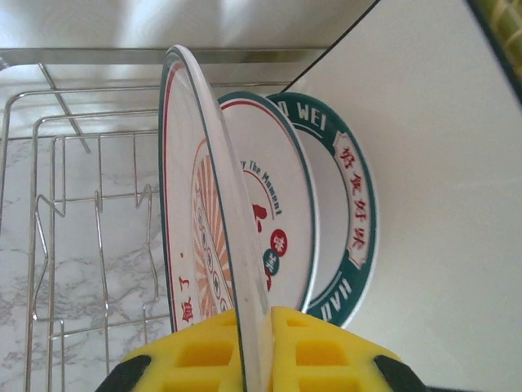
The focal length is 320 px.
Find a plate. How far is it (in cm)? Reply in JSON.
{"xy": [347, 204], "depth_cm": 18.7}
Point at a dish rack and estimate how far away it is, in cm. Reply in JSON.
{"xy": [50, 327], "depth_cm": 26.5}
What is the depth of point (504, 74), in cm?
13.9
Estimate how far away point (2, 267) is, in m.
0.274
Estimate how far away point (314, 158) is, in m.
0.212
